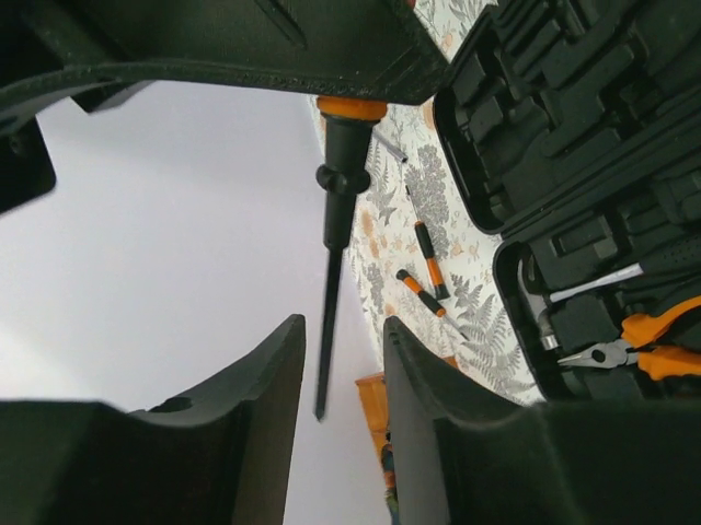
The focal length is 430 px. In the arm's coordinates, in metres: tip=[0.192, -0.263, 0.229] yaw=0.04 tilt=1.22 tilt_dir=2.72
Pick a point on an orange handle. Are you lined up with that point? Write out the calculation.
Orange handle: at (668, 361)
Spot straight below the gripper: (695, 242)
Offset right in the image ~ 0.009 m, after correcting for the viewing angle (in raw pixels, the point is left of the landing spot)
Offset up in the image ~ -0.070 m
Image right, in the arm's axes = (cos(yaw), sin(yaw)) = (cos(0.04), sin(0.04)) = (0.999, 0.040)
Image up, in the arm's axes = (-sin(yaw), cos(yaw)) = (-0.040, 0.999)
Move = offset right * image right + offset up * image up = 0.009 * (0.999, 0.040) + (-0.070) * (-0.040, 0.999) = (0.012, -0.070) m
New position = tip + move = (0.192, -0.263) + (0.012, -0.070) = (0.204, -0.333) m
Length of the move = sqrt(0.012**2 + (-0.070)**2) = 0.071 m
Lined up (within 0.02 m)? 0.071 >= 0.02, so no
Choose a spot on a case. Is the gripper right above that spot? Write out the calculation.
Case: at (567, 108)
Spot straight below the gripper: (695, 242)
Offset right in the image ~ -0.093 m
Offset up in the image ~ 0.057 m
Image right, in the arm's axes = (cos(yaw), sin(yaw)) = (cos(0.04), sin(0.04)) = (0.999, 0.040)
Image up, in the arm's axes = (-sin(yaw), cos(yaw)) = (-0.040, 0.999)
Move = offset right * image right + offset up * image up = -0.093 * (0.999, 0.040) + 0.057 * (-0.040, 0.999) = (-0.095, 0.053) m
New position = tip + move = (0.192, -0.263) + (-0.095, 0.053) = (0.097, -0.210) m
Length of the move = sqrt((-0.095)**2 + 0.053**2) = 0.109 m
Lined up (within 0.02 m)? 0.109 >= 0.02, so no
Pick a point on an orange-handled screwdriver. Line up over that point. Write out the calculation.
Orange-handled screwdriver: at (420, 226)
Spot straight below the gripper: (695, 242)
Offset right in the image ~ -0.286 m
Offset up in the image ~ -0.091 m, after correcting for the viewing angle (in raw pixels, the point is above the landing spot)
Image right, in the arm's axes = (cos(yaw), sin(yaw)) = (cos(0.04), sin(0.04)) = (0.999, 0.040)
Image up, in the arm's axes = (-sin(yaw), cos(yaw)) = (-0.040, 0.999)
Move = offset right * image right + offset up * image up = -0.286 * (0.999, 0.040) + (-0.091) * (-0.040, 0.999) = (-0.282, -0.102) m
New position = tip + move = (0.192, -0.263) + (-0.282, -0.102) = (-0.090, -0.365) m
Length of the move = sqrt((-0.282)**2 + (-0.102)**2) = 0.300 m
Lined up before moving (within 0.02 m)? 0.300 >= 0.02, so no
